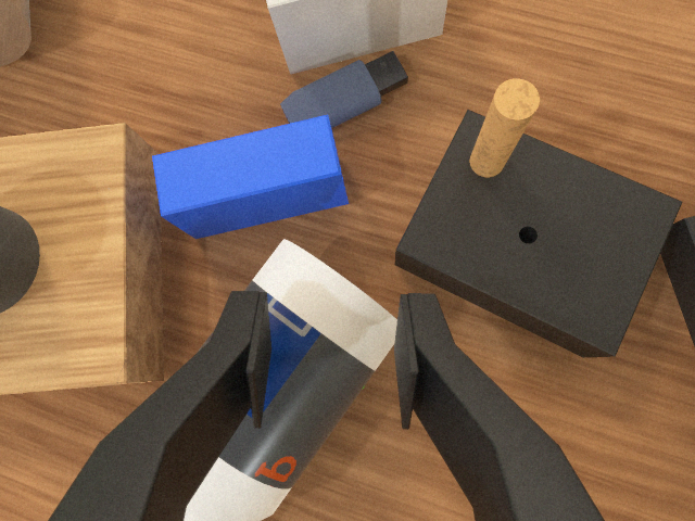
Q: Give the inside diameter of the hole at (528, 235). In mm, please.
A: About 5 mm.
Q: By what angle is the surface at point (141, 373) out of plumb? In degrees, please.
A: About 0 degrees.
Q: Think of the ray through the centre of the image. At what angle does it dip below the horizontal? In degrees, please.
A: About 78 degrees.
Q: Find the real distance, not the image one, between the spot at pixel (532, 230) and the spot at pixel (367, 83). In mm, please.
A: About 78 mm.
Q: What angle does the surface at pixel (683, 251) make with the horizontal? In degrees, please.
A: About 90 degrees.
